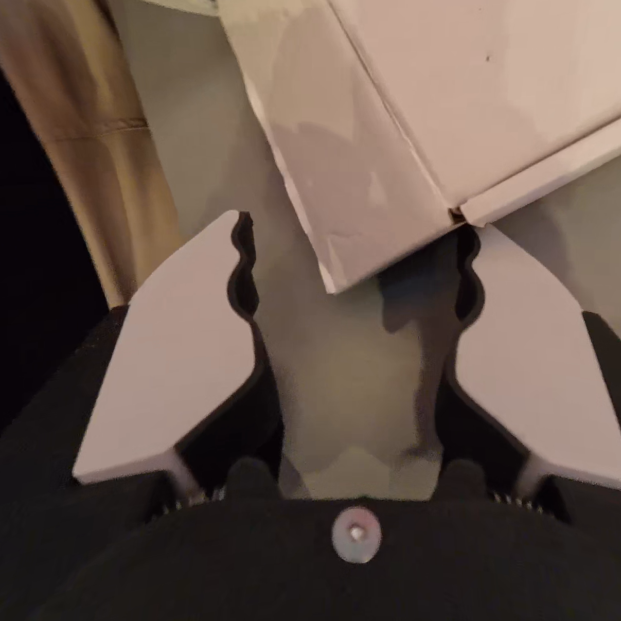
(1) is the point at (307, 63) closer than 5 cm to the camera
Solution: nope
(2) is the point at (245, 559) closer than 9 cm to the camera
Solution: yep
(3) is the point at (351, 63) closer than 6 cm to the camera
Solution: nope
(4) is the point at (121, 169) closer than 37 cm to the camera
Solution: yep
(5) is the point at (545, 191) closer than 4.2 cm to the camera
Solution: nope
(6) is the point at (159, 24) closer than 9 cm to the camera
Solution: nope
